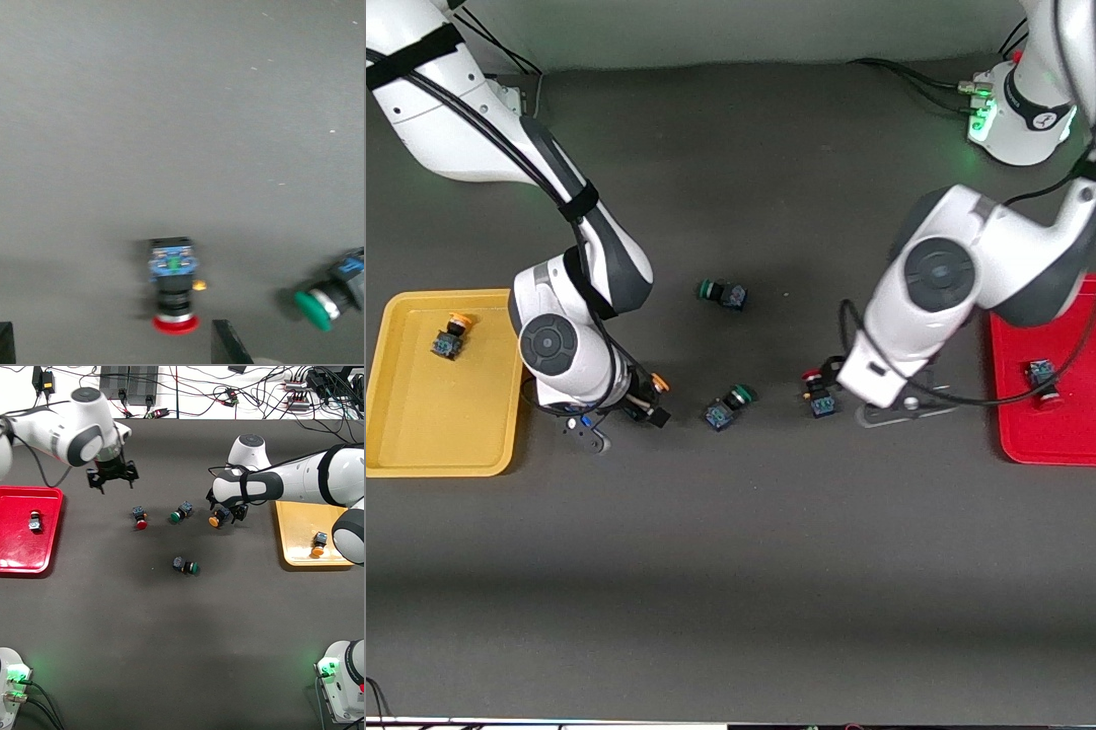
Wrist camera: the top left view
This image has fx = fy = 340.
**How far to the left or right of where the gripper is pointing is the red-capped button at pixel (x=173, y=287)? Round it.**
right 4 cm

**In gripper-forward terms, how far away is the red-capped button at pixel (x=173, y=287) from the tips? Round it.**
11 cm

